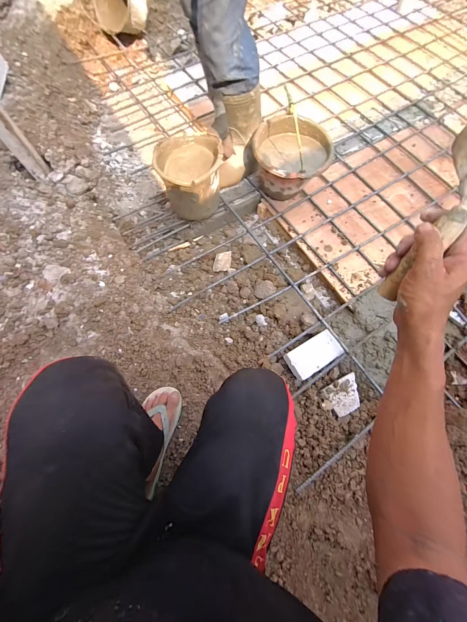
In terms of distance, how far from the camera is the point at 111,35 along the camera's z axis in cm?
139.7

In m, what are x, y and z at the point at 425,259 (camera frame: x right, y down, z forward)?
(0.200, -0.054, 0.269)

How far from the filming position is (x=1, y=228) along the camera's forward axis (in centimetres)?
83.1

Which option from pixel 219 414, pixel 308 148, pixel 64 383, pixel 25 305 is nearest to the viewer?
pixel 64 383

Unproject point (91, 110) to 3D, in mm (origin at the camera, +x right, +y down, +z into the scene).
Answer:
(-707, -999, 1283)

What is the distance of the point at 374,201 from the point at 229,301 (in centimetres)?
74.5

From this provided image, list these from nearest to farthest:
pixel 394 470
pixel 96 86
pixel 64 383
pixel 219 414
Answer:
pixel 64 383
pixel 394 470
pixel 219 414
pixel 96 86

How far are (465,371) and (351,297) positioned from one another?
1.386ft

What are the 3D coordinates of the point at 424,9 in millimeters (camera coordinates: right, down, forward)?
(1089, -1714, 1466)

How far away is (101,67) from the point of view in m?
1.424

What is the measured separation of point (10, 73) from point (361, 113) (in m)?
1.593

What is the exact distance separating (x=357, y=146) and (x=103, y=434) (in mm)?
1425

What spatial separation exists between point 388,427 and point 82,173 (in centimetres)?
117.5

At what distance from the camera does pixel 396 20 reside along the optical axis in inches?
56.27

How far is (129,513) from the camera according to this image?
0.337 metres

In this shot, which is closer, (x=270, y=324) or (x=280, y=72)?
(x=270, y=324)

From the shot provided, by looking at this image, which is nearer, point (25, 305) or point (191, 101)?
point (25, 305)

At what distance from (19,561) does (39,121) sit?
143.0 centimetres

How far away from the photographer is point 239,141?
962 millimetres

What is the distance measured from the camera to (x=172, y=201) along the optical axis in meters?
0.983

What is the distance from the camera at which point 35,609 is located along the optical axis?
9.91 inches

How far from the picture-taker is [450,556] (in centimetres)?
25.4
